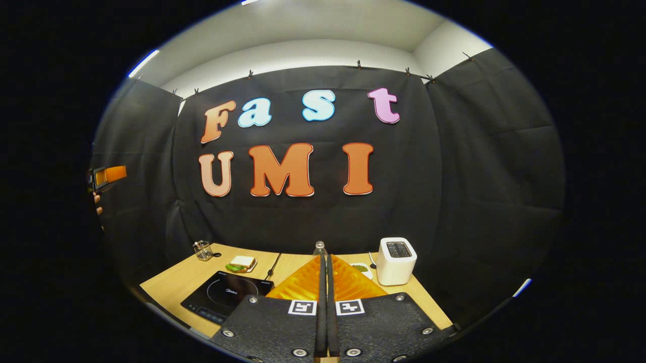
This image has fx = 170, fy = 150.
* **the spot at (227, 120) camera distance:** 77 cm.
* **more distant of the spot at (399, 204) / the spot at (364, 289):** The spot at (399, 204).
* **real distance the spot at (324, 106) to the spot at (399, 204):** 73 cm.
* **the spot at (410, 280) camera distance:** 46 cm.
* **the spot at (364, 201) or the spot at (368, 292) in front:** The spot at (368, 292).
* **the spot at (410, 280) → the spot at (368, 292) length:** 60 cm.
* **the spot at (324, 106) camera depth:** 78 cm.
